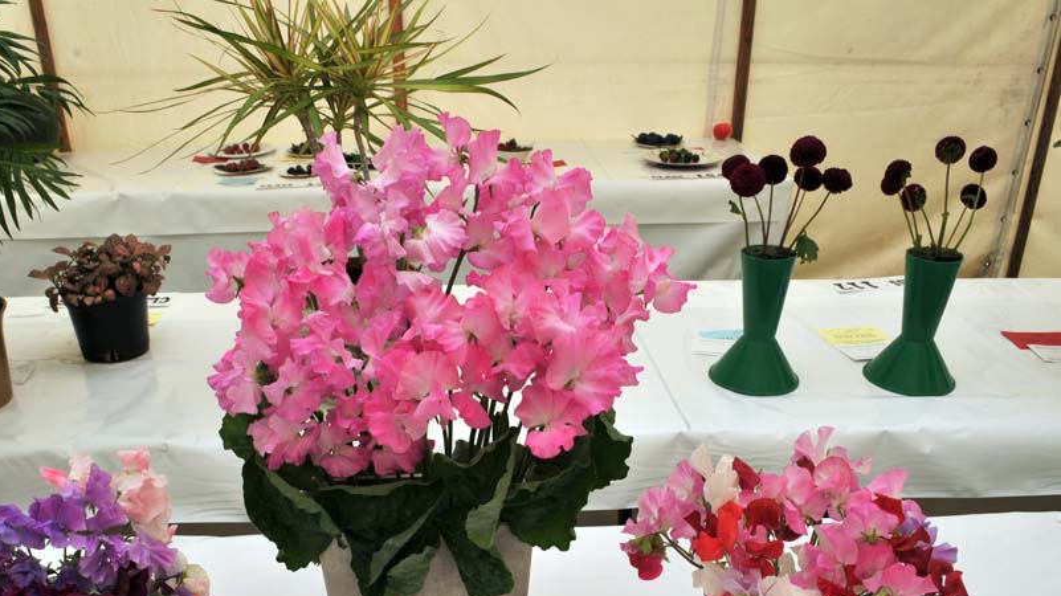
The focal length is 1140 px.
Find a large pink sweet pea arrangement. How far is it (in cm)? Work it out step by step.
Location: (431, 342)
Edges: (244, 469), (629, 219)
Span in the image = sqrt((629 - 244)^2 + (469 - 219)^2) = 459 px
Real span: about 35.0 cm
Distance = focal length * real span / span in the image = 1140 * 35.0 / 459 = 86.9 cm
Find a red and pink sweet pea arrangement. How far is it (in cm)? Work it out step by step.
Location: (802, 555)
Edges: (640, 502), (966, 595)
Span in the image = sqrt((966 - 640)^2 + (595 - 502)^2) = 339 px
Real span: about 27.3 cm
Distance = focal length * real span / span in the image = 1140 * 27.3 / 339 = 91.8 cm
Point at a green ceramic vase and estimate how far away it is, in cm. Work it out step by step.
Location: (759, 333)
Edges: (751, 394), (768, 258)
Span in the image = sqrt((768 - 751)^2 + (394 - 258)^2) = 137 px
Real span: about 19.6 cm
Distance = focal length * real span / span in the image = 1140 * 19.6 / 137 = 163.1 cm
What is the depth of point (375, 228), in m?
0.858
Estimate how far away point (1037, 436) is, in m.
1.564
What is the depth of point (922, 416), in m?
1.587
